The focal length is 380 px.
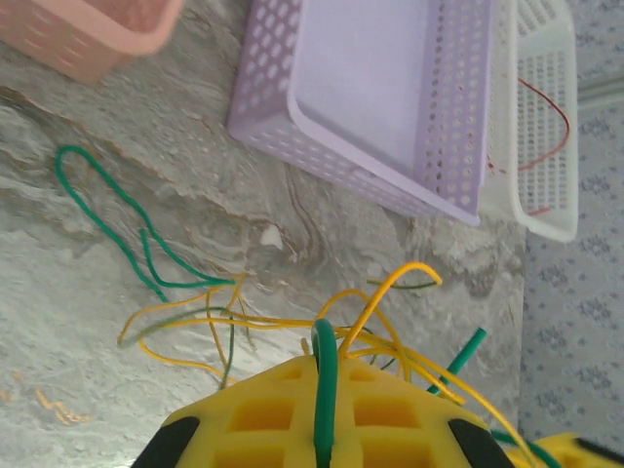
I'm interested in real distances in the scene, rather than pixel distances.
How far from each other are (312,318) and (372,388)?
0.847 feet

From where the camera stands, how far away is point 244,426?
0.229 ft

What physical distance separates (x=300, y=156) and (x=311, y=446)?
24.4 centimetres

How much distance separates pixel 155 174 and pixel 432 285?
349mm

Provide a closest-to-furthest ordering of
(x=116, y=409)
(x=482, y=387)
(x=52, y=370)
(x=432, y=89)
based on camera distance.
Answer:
(x=52, y=370) < (x=116, y=409) < (x=432, y=89) < (x=482, y=387)

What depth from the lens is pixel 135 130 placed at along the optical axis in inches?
9.06

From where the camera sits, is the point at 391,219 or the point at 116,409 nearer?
the point at 116,409

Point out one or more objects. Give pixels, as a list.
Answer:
- green cable (323, 337)

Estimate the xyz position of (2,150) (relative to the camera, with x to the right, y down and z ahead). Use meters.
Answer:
(-0.154, -0.041, 0.186)

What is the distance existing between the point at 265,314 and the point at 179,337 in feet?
0.23

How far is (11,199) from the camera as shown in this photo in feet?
0.61

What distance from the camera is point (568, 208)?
1.833 ft

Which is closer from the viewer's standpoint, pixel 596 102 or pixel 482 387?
pixel 482 387

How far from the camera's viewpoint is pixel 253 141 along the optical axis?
271mm

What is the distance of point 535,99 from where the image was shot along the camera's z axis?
60.1 cm

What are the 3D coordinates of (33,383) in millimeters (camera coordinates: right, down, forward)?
(-143, 75, 191)

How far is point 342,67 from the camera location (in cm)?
35.9

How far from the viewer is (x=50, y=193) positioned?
199 mm
